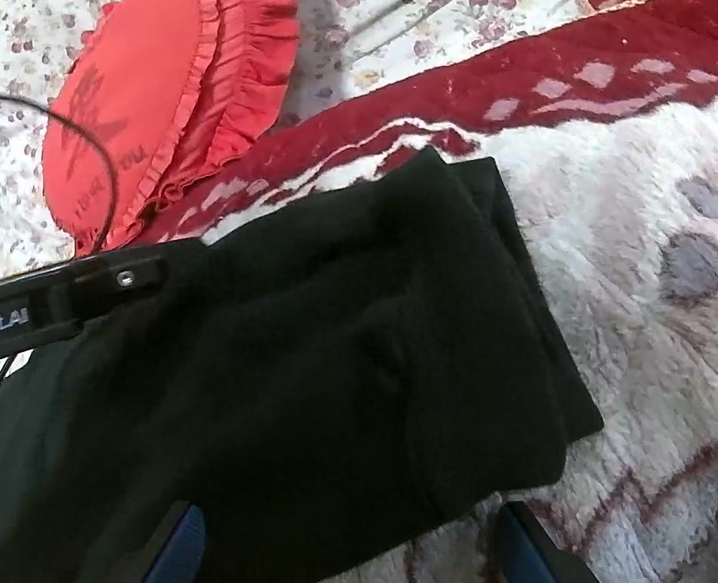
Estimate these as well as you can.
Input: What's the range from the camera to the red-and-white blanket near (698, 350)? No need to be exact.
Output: 9 centimetres.
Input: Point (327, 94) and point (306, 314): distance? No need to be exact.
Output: 38 centimetres.
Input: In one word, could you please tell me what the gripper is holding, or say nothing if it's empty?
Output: Nothing
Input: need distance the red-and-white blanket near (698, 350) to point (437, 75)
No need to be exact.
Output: 24 centimetres.
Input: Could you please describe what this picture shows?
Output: A piece of black fabric lies on a fuzzy, patterned blanket, with a red ruffled item and a black device with a cable nearby.
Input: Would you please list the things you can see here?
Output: I can see folded black cloth, a patterned fuzzy blanket, a red ruffled item, floral fabric, a black device with a cable, and two gripper tips.
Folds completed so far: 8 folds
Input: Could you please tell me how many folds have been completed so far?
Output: So far, 8 folds have been completed.
